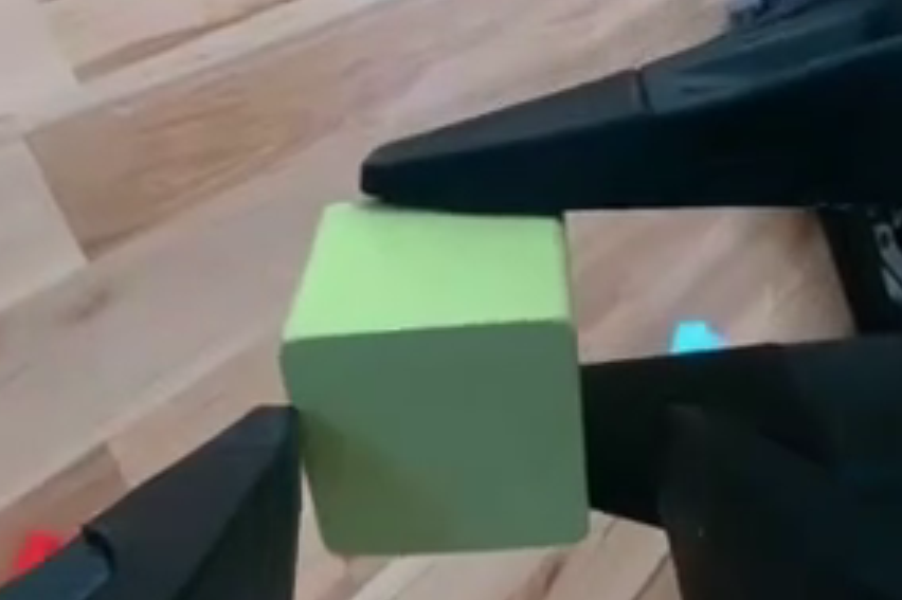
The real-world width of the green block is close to 0.032 metres.
